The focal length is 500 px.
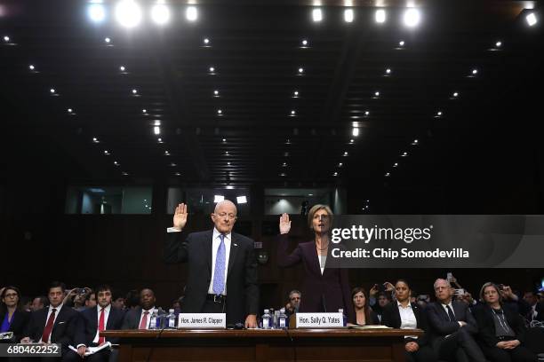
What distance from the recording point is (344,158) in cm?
1297

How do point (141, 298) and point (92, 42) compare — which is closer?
point (141, 298)

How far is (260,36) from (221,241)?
5440 millimetres

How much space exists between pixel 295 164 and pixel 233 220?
10.6m

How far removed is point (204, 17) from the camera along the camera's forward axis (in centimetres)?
726

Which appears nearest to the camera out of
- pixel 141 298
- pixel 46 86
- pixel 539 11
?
pixel 141 298

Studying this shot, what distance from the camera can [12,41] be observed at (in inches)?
312

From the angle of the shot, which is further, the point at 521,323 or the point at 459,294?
the point at 459,294

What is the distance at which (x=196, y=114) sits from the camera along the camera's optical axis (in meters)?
10.7

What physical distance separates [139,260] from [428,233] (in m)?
7.86

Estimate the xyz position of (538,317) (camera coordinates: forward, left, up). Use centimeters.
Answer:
(726, -388, -199)

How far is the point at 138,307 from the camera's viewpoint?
5.38 m

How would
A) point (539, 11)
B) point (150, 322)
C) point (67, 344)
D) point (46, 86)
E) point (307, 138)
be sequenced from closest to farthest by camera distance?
point (150, 322)
point (67, 344)
point (539, 11)
point (46, 86)
point (307, 138)

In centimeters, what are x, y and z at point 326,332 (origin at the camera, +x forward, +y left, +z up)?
(223, -24, -68)

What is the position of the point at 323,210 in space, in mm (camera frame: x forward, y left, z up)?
(3242, -333, -194)

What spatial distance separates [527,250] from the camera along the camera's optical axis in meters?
8.91

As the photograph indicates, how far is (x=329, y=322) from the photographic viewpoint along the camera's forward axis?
2463 millimetres

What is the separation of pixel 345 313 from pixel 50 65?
7.52 m

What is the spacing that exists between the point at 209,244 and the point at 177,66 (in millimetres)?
6325

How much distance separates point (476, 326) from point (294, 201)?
9.70m

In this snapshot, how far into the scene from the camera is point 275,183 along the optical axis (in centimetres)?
1434

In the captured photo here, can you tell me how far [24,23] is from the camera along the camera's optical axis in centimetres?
736

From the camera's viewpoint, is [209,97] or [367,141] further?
[367,141]
